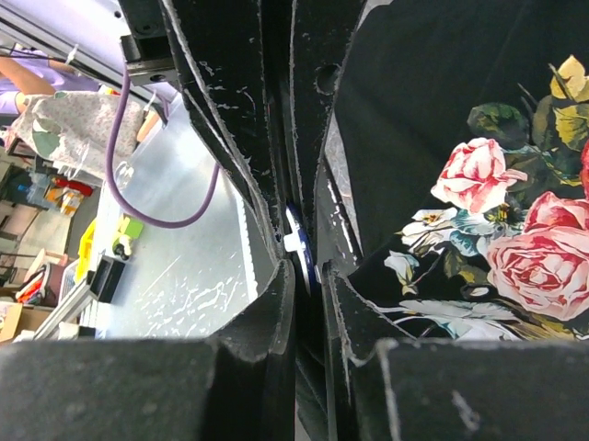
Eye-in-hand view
1. Compute the depth of pixel (526, 212) in camera coordinates. Tell me briefly.
Roughly 226 millimetres from the viewpoint.
2. Roughly how far is pixel (108, 20) from pixel (325, 297) in the actual scene? Tell me briefly.
~725 millimetres
3. distance pixel (225, 138) and pixel (68, 242)
Tell me briefly.
~4750 millimetres
4. Depth difference? pixel (68, 242) vs. pixel (108, 20). Tell me briefly.
Roughly 3597 millimetres farther from the camera.
5. Report the depth value at pixel (225, 138). Tell me briefly.
About 123 millimetres.
6. In terms of distance to the camera, which is greater: pixel (95, 332) or pixel (444, 269)? Tell me briefly.
I think pixel (95, 332).
7. Camera-to-pixel (325, 297) range? Tell me briefly.
It's about 105 millimetres away.
8. What is the true 3D distance from pixel (526, 212) to pixel (444, 269)? Tell me briefly.
About 59 millimetres apart.
